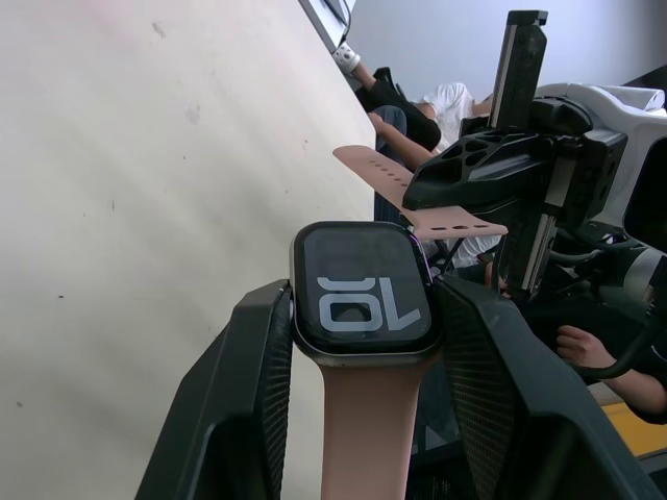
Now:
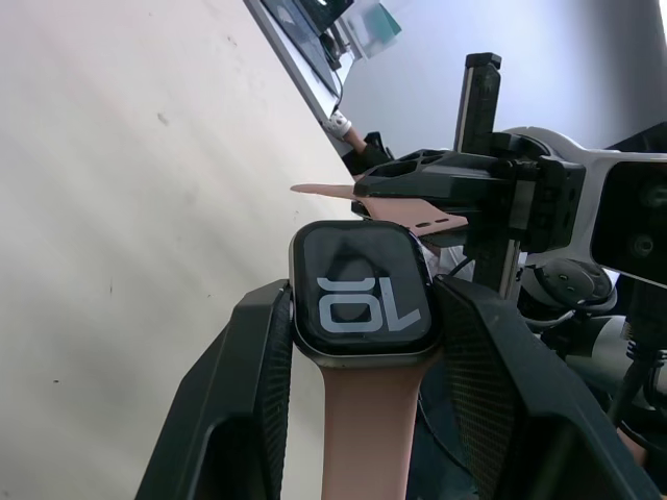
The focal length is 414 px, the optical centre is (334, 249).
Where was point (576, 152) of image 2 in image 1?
[619, 117]
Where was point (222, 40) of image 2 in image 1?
out of view
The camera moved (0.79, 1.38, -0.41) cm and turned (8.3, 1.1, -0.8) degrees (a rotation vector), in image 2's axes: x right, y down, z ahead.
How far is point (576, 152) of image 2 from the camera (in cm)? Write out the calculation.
Match in image 1: (619, 117)
Lens distortion: small
Without the rotation = (619, 117) rotated by (-8.3, -1.1, 0.8) degrees = (600, 185)
Disparity in y = 185 - 152 = 33 px
Pixels from centre = 185 - 249 = -64 px
Depth = (focal length * move down - pixels from centre * move ahead) / disparity = (414 * 1.38 - (-64) * (-0.41)) / 33 = (571.32 - 26.24) / 33 = 545.08 / 33 = 16.5 cm
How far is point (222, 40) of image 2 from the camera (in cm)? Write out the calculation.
Match in image 1: out of view, so can't triangulate
Depth ≈ 37.1 cm
